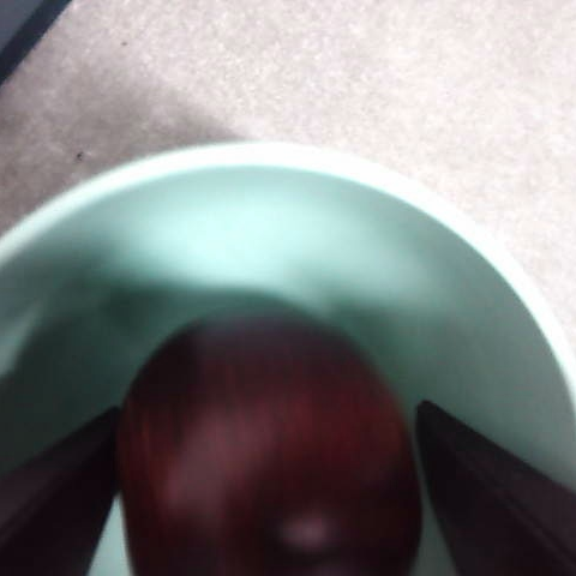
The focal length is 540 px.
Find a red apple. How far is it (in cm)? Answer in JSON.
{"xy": [265, 461], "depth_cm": 8.1}
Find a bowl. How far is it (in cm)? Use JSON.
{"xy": [174, 239], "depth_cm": 13.2}
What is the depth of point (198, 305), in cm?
15.3
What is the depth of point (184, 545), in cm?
8.0
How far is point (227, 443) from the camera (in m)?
0.08
